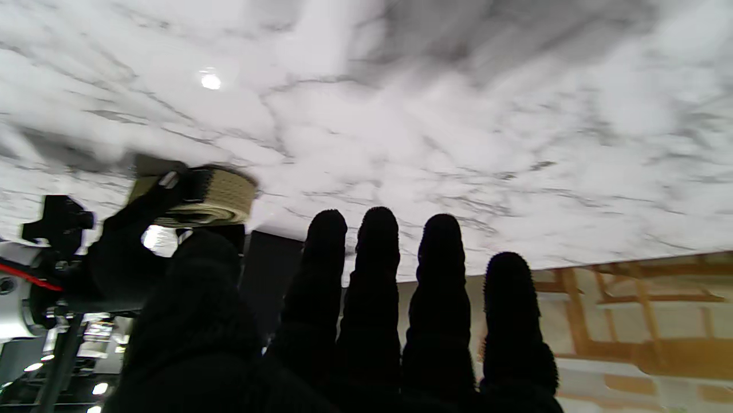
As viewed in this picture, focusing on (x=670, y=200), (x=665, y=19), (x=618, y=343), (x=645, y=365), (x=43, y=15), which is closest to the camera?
(x=665, y=19)

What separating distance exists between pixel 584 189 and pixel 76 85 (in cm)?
35.1

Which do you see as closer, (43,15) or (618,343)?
(43,15)

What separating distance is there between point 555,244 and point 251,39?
362 millimetres

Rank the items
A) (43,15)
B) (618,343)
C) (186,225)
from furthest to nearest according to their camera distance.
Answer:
(618,343) → (186,225) → (43,15)

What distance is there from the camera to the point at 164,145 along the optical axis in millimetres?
240

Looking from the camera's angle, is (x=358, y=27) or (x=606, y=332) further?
(x=606, y=332)

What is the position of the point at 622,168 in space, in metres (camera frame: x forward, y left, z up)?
(0.208, -0.176, 0.034)

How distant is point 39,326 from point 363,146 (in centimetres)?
29.4

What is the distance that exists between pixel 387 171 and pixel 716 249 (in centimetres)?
36.4

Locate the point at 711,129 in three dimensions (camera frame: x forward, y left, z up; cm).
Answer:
(16.6, -19.1, 4.9)

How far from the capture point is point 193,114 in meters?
0.201

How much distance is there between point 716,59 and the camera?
5.03 inches

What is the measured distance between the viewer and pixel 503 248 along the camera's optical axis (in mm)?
387

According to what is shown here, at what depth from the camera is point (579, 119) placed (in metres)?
0.169

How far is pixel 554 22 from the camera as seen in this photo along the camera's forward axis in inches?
4.79

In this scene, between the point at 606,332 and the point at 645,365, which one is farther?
the point at 606,332

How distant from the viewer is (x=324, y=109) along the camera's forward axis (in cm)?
18.3

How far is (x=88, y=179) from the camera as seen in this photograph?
31.7cm

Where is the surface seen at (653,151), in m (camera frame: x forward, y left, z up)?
(0.188, -0.178, 0.042)

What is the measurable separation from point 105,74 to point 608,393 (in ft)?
2.298

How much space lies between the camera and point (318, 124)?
0.198 meters

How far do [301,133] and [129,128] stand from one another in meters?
0.127
